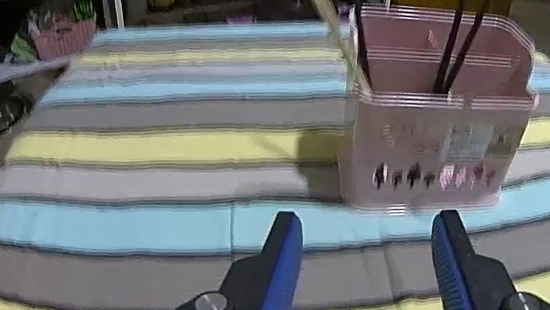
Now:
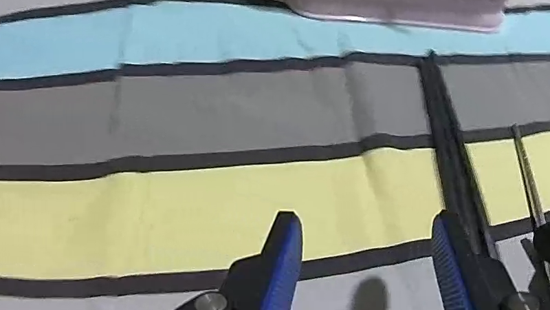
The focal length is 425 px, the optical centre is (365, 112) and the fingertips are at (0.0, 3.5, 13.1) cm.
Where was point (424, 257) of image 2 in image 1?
out of view
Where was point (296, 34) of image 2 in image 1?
[350, 226]
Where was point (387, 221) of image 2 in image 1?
out of view
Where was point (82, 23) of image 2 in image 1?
[197, 214]
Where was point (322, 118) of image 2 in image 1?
[369, 283]
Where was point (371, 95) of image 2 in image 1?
[401, 265]
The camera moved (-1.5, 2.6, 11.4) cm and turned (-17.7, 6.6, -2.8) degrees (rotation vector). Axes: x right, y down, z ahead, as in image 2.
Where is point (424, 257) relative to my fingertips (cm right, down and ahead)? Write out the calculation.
In image 1: out of view, so can't triangulate
Depth ≈ 16.2 cm
Right of the camera ≈ 2.4 cm
Down from the camera ≈ 5.8 cm
Offset = (right, down, depth) − fingertips = (2.4, 5.8, 16.2) − (0.0, 3.5, 13.1) = (2.4, 2.3, 3.1) cm
Between the fingers? no
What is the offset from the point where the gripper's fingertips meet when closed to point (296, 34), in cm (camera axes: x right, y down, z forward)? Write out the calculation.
In image 1: (350, 226)
Lens distortion: too large to triangulate
Depth ≈ 22.3 cm
Right of the camera = (x − centre x) × depth / focal length = (296 − 365) × 22.3 / 425 = -3.6 cm
Down from the camera = (y − centre y) × depth / focal length = (34 − 112) × 22.3 / 425 = -4.1 cm
Offset = (right, down, depth) − fingertips = (-3.6, -4.1, 22.3) − (0.0, 3.5, 13.1) = (-3.6, -7.6, 9.2) cm
Between the fingers? no
